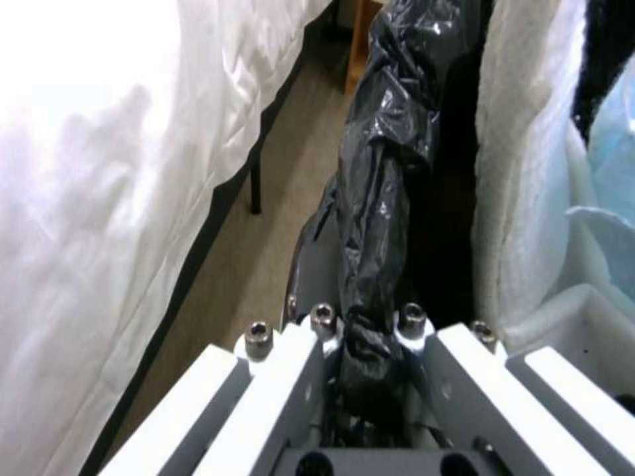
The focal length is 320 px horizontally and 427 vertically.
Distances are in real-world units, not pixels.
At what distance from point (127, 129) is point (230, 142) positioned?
18.8cm

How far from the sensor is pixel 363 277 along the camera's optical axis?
0.095 meters

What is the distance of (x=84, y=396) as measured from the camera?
238 mm

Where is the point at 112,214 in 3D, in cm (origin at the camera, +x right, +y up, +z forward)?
(-13.3, 1.1, 21.3)

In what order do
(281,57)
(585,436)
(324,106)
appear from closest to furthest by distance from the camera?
(585,436) → (281,57) → (324,106)

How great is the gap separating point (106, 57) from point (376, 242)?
0.657ft

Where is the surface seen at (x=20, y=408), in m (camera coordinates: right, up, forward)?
(-0.170, -0.075, 0.188)

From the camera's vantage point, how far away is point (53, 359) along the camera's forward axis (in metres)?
0.199

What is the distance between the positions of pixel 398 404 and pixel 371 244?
3.6 cm

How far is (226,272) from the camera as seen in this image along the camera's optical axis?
74.7 centimetres

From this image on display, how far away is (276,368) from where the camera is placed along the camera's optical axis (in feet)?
0.250

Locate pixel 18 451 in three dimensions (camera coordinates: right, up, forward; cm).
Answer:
(-17.8, -9.7, 19.5)

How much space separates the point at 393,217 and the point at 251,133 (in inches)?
14.91

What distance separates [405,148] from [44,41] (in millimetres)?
190

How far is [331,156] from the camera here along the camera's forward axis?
103.8 cm

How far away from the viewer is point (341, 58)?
140.7 cm

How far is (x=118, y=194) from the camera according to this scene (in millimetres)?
216

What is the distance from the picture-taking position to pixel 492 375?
0.068 m

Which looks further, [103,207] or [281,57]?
[281,57]

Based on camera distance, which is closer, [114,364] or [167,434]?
[167,434]

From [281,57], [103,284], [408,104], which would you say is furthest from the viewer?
[281,57]

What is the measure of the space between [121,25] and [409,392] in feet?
0.784

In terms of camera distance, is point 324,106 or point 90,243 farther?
point 324,106
